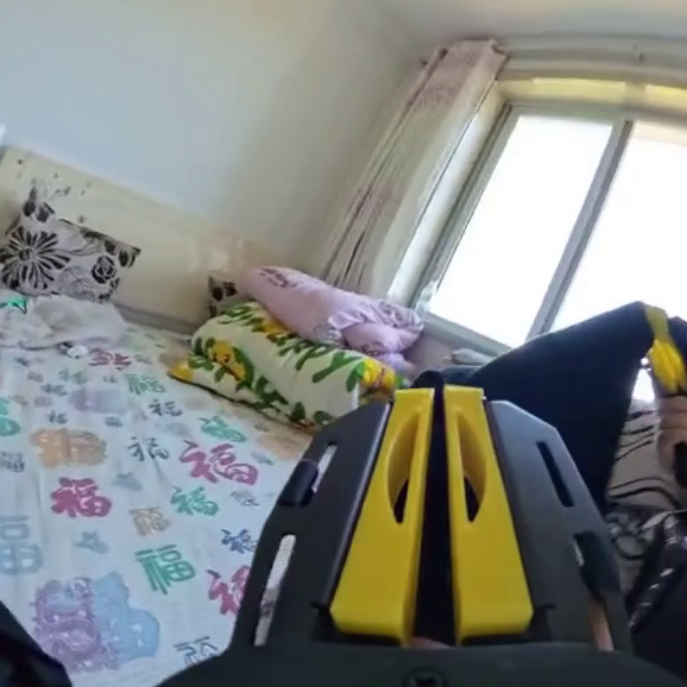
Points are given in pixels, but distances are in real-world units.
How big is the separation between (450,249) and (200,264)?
56.51 inches

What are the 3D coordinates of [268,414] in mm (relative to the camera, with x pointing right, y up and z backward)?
(-303, -275, -1553)

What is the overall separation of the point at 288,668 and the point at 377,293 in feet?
6.909

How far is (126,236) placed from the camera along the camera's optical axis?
191.4cm

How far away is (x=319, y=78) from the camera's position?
2249 mm

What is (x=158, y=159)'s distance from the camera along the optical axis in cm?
192.9

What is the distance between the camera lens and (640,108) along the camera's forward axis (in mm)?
1576

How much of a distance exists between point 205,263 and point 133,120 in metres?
0.900

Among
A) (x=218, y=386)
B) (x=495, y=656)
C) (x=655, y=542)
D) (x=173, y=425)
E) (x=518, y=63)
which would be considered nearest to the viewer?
(x=495, y=656)

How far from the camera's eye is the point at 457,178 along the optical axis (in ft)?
7.274

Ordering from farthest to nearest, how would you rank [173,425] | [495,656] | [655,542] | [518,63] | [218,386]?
1. [518,63]
2. [218,386]
3. [173,425]
4. [655,542]
5. [495,656]

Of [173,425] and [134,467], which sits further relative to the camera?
[173,425]

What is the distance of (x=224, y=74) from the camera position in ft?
6.352

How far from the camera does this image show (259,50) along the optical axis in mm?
1978

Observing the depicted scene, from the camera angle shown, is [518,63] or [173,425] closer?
[173,425]

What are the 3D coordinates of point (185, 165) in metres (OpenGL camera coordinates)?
(-0.912, 0.980, -2.022)

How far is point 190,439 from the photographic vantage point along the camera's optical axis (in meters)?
1.122

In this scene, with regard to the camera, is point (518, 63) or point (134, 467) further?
point (518, 63)

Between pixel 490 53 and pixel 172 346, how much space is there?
252.0cm

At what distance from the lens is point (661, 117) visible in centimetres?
147.3

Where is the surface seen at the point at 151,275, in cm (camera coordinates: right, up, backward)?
(-105.7, 37.4, -204.2)

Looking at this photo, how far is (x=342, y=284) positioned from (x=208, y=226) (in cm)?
85.1

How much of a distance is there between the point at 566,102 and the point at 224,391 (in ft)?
8.193
